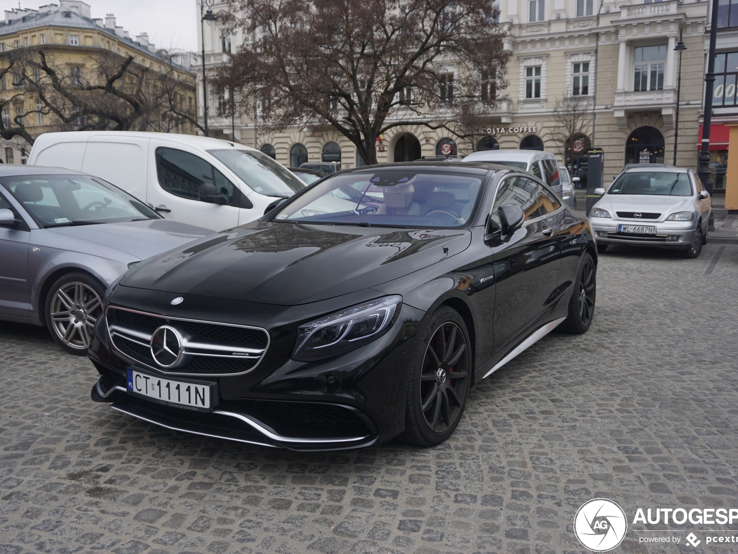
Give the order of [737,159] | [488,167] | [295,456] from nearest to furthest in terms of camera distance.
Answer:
[295,456] < [488,167] < [737,159]

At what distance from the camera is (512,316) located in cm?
455

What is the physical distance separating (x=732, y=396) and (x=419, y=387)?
251 centimetres

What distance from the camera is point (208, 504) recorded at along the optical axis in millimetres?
3060

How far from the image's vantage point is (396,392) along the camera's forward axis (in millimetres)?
3251

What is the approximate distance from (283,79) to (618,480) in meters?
21.4

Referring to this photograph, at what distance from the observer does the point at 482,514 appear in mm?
2987

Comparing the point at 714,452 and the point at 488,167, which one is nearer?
the point at 714,452

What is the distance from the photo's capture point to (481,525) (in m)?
2.90

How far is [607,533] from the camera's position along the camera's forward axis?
2.86 m

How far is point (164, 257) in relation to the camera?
402cm

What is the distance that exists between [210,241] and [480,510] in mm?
2347

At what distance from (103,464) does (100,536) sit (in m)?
0.72

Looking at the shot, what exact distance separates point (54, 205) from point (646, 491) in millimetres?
5192

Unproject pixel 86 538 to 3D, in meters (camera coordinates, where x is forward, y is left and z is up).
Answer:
(2.76, 1.15, -1.07)

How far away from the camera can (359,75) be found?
23.7m

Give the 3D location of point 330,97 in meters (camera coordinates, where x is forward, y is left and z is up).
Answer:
(23.15, 1.33, 6.09)

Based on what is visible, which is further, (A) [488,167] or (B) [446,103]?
(B) [446,103]

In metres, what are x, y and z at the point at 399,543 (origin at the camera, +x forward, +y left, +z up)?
(2.76, -0.12, -1.08)

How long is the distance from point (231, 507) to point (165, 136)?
6.44 m

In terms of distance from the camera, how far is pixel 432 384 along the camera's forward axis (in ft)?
11.8

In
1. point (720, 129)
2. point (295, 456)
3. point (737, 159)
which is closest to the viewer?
point (295, 456)

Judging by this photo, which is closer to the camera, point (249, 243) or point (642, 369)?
point (249, 243)
